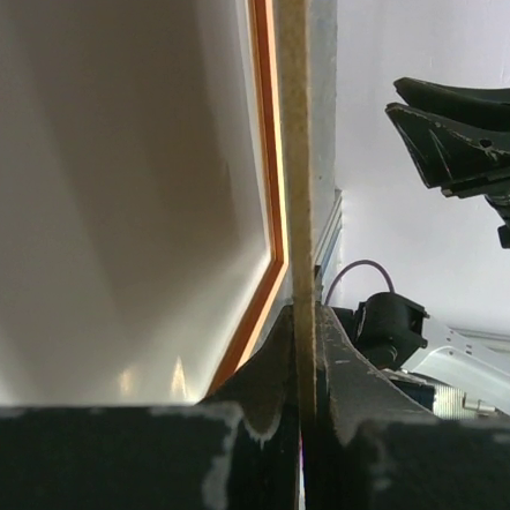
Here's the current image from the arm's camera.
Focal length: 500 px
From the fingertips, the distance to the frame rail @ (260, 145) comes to 30 centimetres.
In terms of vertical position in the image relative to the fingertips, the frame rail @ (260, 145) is further up.
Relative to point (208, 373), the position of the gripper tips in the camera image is higher.
